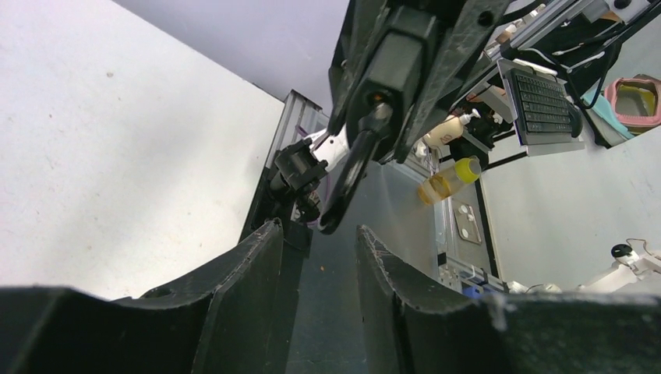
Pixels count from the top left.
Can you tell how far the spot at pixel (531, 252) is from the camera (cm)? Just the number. 231.2
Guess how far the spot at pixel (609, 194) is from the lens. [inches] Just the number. 80.3
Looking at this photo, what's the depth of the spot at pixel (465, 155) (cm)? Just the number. 157.8
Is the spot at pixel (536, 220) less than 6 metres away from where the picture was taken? Yes.
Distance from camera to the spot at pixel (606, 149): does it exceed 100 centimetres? Yes.
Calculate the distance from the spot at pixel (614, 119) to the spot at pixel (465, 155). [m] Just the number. 1.333
